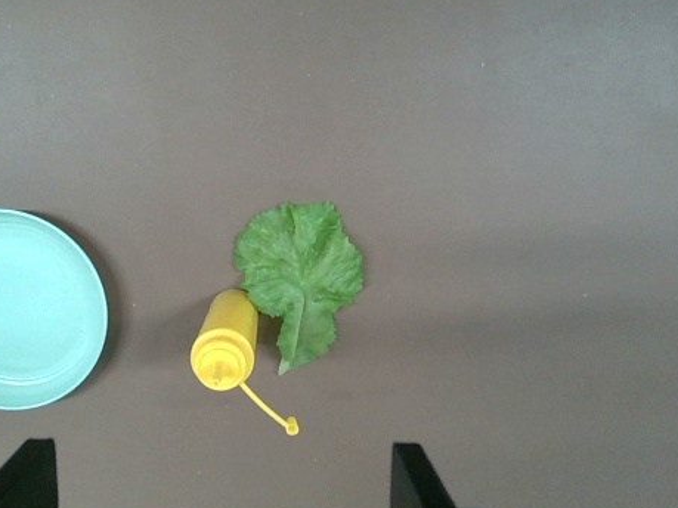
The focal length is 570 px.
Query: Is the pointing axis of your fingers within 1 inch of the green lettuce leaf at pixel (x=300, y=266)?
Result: no
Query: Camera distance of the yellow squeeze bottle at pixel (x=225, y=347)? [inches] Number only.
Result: 16
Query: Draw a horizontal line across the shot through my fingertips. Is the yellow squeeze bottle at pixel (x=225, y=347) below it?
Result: no
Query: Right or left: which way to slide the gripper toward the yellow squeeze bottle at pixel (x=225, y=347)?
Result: left
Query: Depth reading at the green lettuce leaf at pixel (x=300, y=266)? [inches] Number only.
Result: 21
